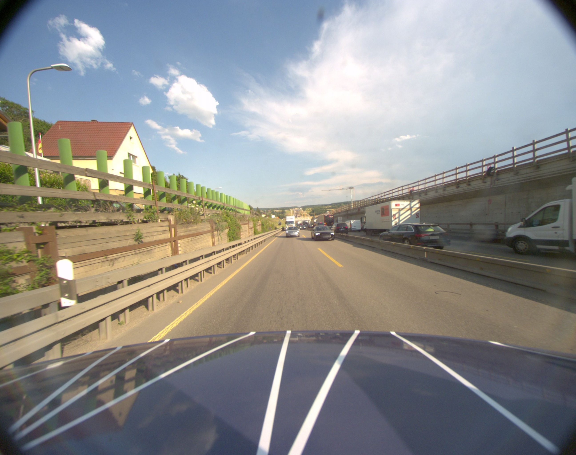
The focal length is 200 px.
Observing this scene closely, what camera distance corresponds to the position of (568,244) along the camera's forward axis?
6.89 meters

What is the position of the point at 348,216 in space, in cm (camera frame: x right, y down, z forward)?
(1620, -359, 5524)

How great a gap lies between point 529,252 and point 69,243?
46.1 feet

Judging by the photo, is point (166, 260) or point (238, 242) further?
point (238, 242)

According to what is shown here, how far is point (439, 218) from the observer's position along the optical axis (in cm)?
2212

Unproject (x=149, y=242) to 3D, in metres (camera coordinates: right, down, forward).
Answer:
(-3.49, 0.31, 5.07)

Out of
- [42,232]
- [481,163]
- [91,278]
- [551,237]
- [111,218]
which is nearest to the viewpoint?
[42,232]

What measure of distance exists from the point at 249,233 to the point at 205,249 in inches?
396

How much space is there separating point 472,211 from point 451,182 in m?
3.16

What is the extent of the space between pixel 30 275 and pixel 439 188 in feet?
86.8

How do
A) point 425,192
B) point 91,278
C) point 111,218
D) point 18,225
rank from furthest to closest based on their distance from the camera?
point 425,192 → point 111,218 → point 91,278 → point 18,225

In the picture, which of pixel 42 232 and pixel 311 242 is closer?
pixel 42 232

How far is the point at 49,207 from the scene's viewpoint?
10.5 ft

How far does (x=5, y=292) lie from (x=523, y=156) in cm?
2205

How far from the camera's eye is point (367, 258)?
9493 millimetres

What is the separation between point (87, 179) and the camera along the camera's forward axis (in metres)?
3.83

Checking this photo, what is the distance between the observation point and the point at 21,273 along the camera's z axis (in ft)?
8.69

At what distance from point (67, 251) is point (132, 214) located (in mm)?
1735

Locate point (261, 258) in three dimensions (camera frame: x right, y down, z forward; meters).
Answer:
(-1.48, 1.53, 10.78)

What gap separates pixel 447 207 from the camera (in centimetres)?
2101

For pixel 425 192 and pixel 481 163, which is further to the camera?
pixel 425 192

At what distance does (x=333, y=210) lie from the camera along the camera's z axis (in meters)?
74.8

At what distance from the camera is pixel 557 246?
7.17 metres
